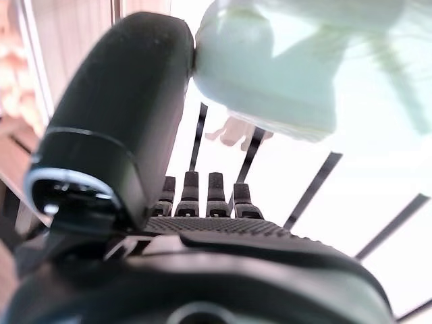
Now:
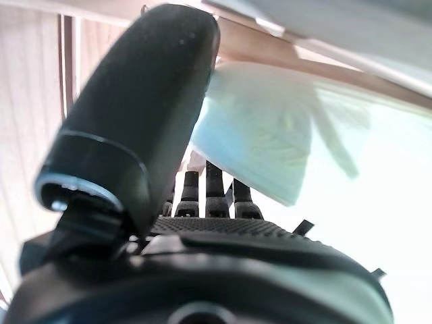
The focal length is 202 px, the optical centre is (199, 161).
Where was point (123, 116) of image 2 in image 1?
on the gripper
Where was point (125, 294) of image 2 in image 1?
on the gripper
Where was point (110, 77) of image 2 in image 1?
on the gripper
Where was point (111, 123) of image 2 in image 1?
on the gripper
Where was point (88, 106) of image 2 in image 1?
on the gripper
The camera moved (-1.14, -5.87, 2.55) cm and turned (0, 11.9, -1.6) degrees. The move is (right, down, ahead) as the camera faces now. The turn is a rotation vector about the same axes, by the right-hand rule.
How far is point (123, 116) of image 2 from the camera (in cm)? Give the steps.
Same point in image 1: it moves with the camera, so can't triangulate
Depth by eye ≈ 5.7 cm
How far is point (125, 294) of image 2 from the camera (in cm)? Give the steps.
Same point in image 1: it moves with the camera, so can't triangulate
Depth by eye ≈ 4.3 cm
